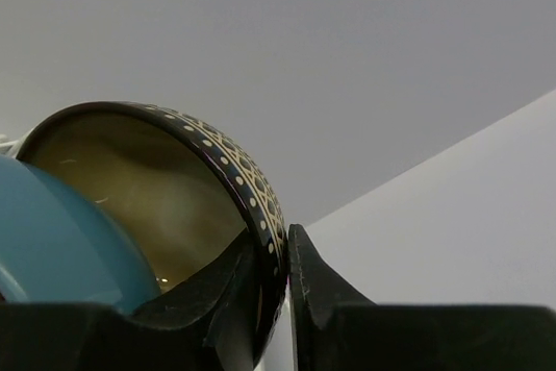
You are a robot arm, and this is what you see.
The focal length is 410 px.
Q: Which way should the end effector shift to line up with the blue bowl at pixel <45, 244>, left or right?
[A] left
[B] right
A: [A]
